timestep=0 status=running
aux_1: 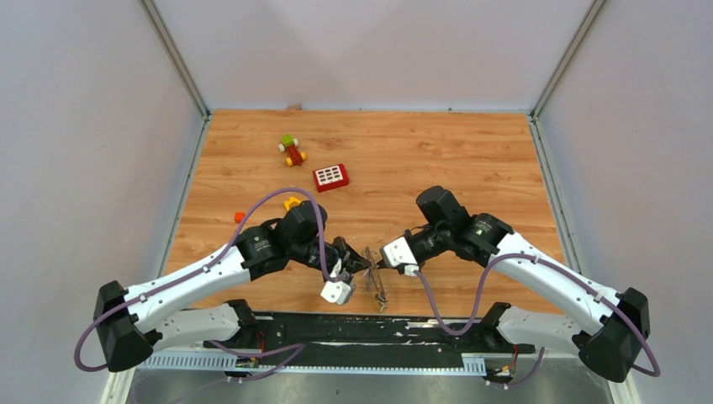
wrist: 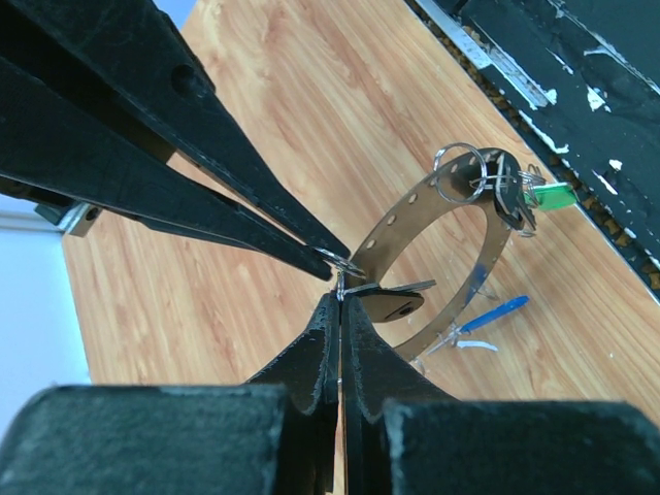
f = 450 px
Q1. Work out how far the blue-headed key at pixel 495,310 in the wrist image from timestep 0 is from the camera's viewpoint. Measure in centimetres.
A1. 30.4

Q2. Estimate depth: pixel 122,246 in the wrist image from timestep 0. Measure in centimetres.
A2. 67.9

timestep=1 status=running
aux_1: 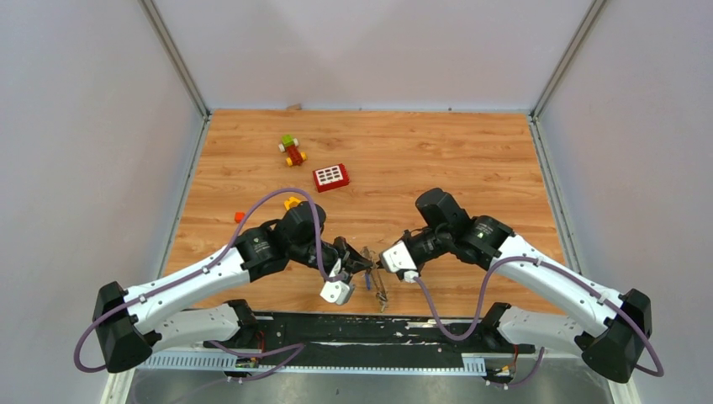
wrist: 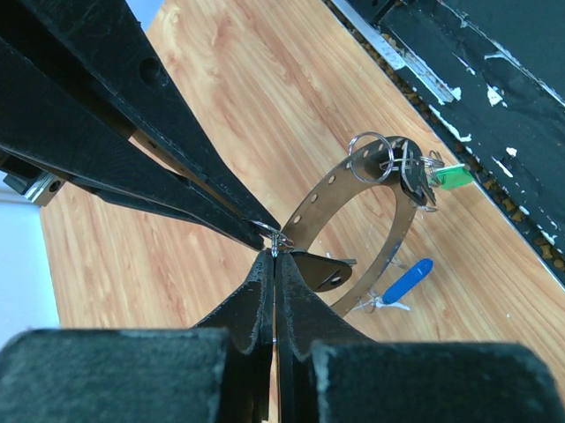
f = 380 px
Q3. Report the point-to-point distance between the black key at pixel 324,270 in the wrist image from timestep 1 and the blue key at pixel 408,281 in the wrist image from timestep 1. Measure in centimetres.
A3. 15.4

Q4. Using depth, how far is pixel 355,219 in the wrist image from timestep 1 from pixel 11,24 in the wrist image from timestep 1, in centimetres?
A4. 29.0

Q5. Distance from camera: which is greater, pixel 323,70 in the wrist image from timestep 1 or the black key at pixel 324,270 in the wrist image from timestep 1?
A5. pixel 323,70 in the wrist image from timestep 1

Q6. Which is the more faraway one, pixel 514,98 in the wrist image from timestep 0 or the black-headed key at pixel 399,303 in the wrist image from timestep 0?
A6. pixel 514,98 in the wrist image from timestep 0

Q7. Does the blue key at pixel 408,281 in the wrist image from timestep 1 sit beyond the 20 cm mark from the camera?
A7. yep

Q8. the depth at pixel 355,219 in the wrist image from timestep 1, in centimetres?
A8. 34.4

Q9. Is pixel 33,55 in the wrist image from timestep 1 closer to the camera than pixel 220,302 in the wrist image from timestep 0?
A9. yep

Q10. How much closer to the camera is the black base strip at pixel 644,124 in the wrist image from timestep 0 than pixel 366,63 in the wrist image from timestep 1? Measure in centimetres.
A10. 9.7

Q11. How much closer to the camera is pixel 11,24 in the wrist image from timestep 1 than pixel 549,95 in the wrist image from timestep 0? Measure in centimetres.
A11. 20.1

